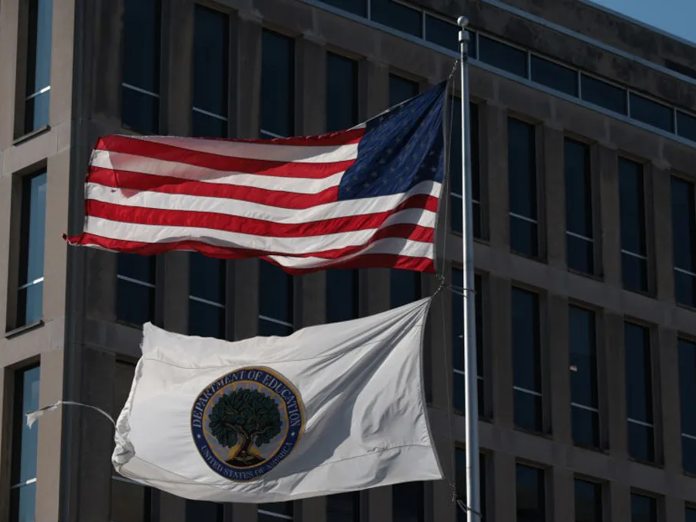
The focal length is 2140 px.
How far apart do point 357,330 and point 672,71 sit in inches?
1064

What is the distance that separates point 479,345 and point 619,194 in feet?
19.8

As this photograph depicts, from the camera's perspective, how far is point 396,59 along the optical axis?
44.6m

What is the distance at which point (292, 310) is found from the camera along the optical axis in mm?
41627

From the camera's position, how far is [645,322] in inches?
1881

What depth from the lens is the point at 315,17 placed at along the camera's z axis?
4334cm

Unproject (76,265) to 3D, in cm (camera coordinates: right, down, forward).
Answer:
(-486, 8, 3855)

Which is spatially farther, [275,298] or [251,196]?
[275,298]

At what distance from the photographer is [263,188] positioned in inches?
1012

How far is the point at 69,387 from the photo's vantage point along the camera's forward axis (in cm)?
3774

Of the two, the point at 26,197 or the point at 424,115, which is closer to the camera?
the point at 424,115

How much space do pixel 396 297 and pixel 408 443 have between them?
19.3m

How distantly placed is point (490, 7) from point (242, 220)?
22.5 metres

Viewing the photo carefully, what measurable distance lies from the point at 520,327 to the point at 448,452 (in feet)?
13.9

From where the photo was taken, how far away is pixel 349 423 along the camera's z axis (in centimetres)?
2460

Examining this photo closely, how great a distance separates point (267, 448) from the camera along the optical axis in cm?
2467

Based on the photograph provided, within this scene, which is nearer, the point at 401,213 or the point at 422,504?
the point at 401,213

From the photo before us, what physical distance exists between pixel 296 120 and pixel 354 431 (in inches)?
741

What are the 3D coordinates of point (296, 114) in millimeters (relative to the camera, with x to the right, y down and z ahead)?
(-1024, -2926, 42720)

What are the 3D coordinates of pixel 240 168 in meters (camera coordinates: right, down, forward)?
(-1.30, -1.11, 25.91)

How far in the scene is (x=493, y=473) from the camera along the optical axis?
143ft
